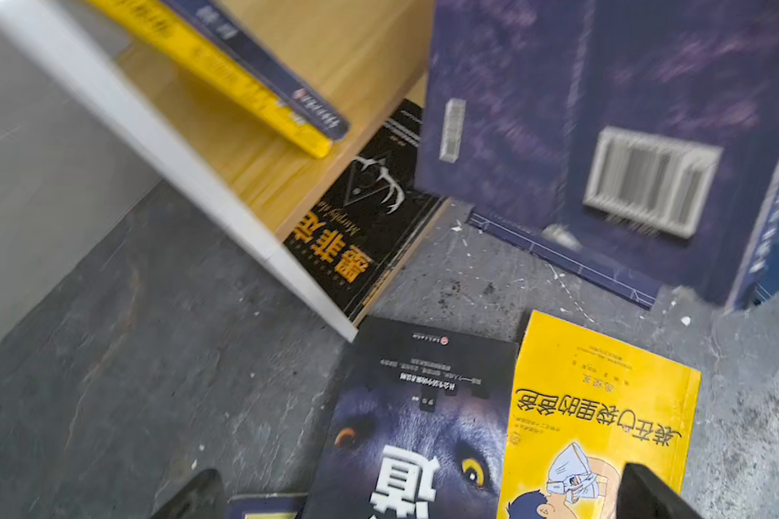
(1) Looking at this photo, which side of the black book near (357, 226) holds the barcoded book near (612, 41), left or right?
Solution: right
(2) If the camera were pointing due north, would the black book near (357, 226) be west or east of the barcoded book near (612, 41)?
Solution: west
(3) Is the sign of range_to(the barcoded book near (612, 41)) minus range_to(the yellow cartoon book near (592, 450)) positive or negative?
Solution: negative
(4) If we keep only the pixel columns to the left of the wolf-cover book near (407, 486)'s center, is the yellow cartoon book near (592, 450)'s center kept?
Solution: no
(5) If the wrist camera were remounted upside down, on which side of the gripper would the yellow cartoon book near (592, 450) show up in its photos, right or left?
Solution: left
